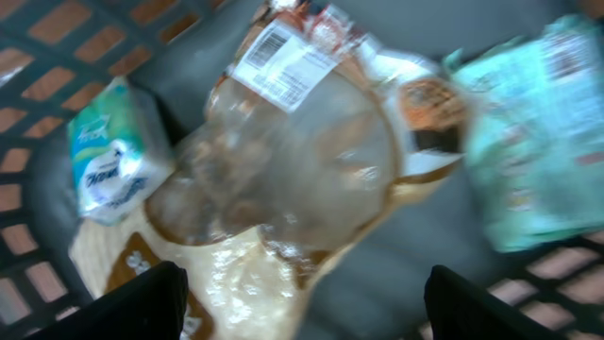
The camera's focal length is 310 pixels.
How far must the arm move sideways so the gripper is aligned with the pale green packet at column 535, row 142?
Just about 5.0in right.
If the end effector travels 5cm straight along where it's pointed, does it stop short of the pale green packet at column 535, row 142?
yes
